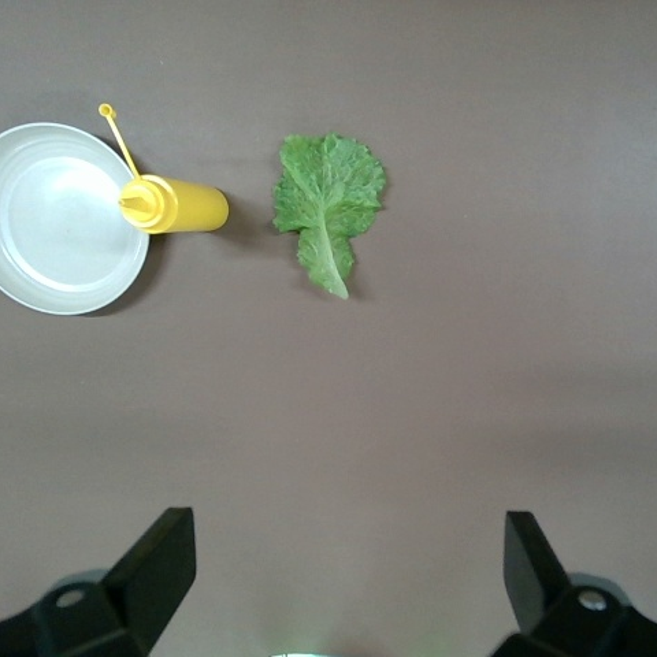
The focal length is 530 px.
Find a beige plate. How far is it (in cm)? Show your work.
Location: (44, 219)
Opposite edges: (25, 125), (78, 314)
Span in the image = sqrt((78 - 25)^2 + (314 - 125)^2) = 196 px
Actual span ≈ 19.9 cm
Depth = focal length * actual span / span in the image = 530 * 19.9 / 196 = 53.8 cm
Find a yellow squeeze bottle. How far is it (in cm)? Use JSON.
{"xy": [182, 204], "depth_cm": 45.2}
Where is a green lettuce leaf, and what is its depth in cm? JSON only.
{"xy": [329, 193], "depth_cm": 54.7}
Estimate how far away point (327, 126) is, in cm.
55.4
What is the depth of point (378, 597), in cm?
65.2
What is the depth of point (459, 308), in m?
0.585
